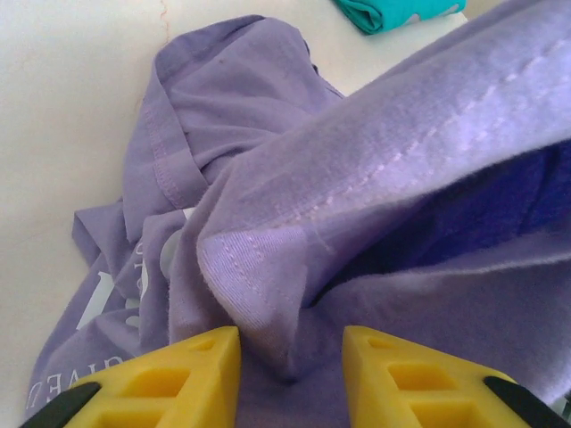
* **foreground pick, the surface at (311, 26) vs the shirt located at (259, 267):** the shirt located at (259, 267)
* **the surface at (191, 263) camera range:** 0.097 m
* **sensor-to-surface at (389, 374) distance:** 0.066 m
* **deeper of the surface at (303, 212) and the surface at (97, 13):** the surface at (97, 13)
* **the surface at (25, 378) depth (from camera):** 0.180 m
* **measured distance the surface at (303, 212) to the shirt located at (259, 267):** 0.021 m
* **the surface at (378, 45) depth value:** 0.425 m
